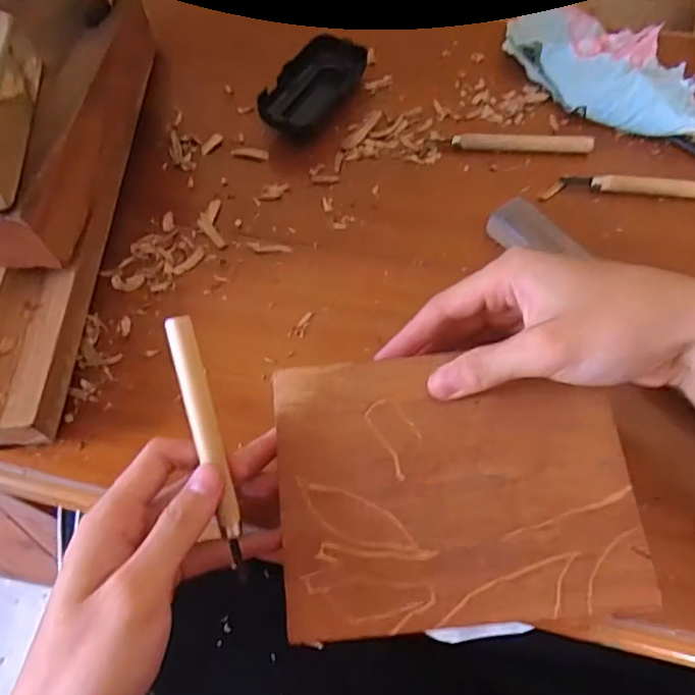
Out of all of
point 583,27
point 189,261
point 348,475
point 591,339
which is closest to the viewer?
point 591,339

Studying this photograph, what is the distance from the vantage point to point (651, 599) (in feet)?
0.882

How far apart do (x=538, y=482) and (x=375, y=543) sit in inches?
3.34

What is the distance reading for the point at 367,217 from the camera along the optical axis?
0.428 m

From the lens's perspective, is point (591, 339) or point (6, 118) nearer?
point (591, 339)

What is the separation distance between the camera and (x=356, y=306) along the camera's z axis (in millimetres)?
391

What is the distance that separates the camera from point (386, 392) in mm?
301

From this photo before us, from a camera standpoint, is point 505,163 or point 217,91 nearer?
point 505,163

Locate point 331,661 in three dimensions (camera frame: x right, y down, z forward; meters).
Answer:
(-0.010, 0.195, 0.363)

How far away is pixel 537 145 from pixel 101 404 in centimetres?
36.2

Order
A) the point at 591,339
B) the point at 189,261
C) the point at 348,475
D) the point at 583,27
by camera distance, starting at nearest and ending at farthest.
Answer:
the point at 591,339 → the point at 348,475 → the point at 189,261 → the point at 583,27

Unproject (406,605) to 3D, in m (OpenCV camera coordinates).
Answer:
(0.027, 0.120, 0.272)

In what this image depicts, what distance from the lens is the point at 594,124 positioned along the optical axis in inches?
17.95

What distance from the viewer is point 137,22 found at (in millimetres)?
425

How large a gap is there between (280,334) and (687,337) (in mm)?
231

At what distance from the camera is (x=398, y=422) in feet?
0.972

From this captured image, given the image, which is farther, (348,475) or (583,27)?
(583,27)

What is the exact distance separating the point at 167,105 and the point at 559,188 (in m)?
0.326

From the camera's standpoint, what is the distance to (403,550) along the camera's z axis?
0.919 ft

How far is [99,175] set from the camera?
1.295ft

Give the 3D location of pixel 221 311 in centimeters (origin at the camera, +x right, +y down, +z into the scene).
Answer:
(-8.4, -2.4, 39.1)

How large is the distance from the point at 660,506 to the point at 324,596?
0.625 feet

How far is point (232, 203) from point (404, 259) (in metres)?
0.138
